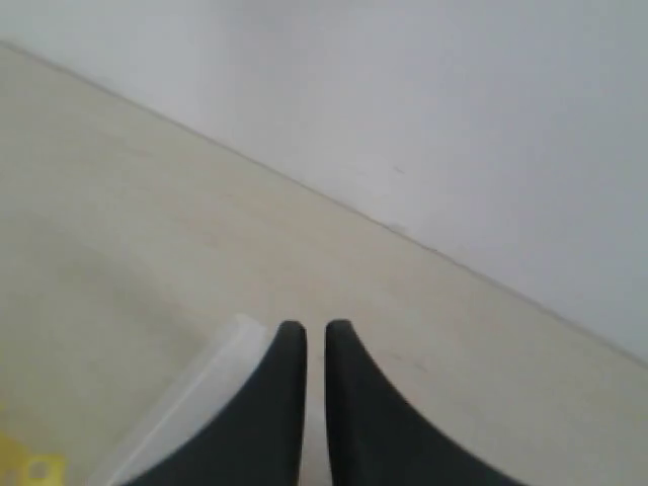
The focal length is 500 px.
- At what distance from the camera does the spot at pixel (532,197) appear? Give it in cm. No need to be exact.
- Around 36 cm
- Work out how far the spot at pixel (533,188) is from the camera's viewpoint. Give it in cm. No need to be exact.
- Around 36 cm
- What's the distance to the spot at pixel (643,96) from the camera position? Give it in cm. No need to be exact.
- Around 28 cm
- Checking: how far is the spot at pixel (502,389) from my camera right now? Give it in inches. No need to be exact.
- Around 14 in
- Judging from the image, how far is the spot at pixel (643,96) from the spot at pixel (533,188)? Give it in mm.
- Around 93 mm
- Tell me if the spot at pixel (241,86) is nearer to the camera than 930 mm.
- Yep
